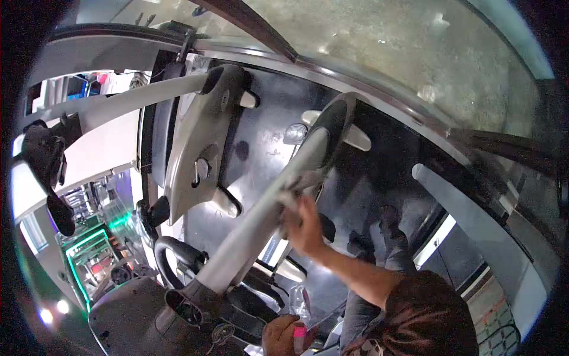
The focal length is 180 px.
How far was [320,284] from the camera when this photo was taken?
1641 mm

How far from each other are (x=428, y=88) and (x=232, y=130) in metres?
1.343

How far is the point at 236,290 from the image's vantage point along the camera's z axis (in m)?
0.282

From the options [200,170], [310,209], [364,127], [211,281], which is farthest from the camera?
[200,170]

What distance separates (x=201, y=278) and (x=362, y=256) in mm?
1198

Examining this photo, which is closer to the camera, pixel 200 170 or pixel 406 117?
pixel 406 117

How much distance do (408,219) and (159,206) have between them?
163.4 centimetres

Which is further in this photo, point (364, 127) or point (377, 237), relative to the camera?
point (377, 237)

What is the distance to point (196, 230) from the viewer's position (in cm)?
187.6

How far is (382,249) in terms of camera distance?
1097mm

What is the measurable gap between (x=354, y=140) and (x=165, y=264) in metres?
1.065

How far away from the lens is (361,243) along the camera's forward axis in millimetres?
1171

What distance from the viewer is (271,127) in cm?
120.9

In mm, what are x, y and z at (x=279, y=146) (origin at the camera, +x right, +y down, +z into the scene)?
(-94, -229, 1251)

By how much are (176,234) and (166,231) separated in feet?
0.649

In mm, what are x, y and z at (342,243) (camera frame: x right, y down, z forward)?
(358, 463, 1241)

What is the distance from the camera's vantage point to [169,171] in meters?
0.978

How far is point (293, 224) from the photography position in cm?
37.1

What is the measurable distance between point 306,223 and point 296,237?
0.121 ft

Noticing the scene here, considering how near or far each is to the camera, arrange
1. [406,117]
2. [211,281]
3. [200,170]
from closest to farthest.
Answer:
[211,281], [406,117], [200,170]

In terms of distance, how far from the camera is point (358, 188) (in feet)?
3.709

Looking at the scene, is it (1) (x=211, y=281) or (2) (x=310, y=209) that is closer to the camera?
(1) (x=211, y=281)

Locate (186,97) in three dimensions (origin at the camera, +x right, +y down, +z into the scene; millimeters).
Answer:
(-851, -656, 1184)
